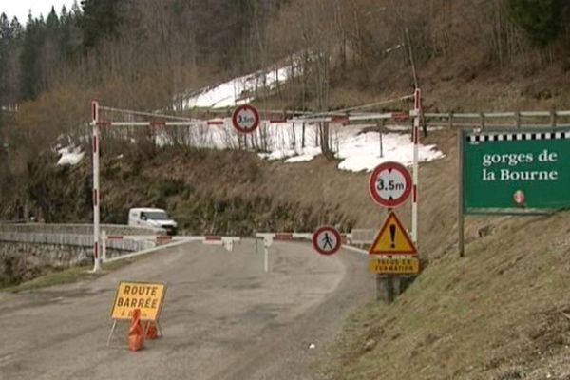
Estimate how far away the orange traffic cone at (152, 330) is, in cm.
1225.8
